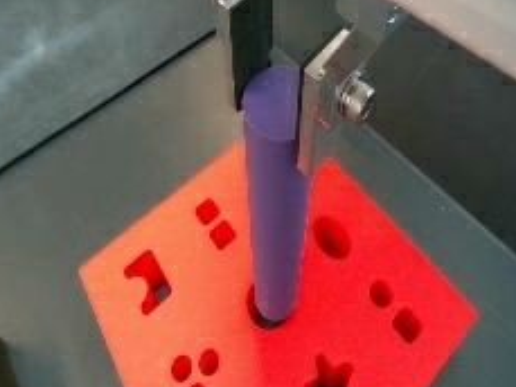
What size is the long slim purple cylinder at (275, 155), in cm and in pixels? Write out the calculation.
Physical size ≈ 14.2 cm
Edge pixels: (270, 68), (286, 315)
Apparent size = √((286 - 270)² + (315 - 68)²) = 248 px
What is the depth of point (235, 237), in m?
0.310
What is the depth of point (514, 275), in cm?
32.8
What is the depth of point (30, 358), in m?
0.314
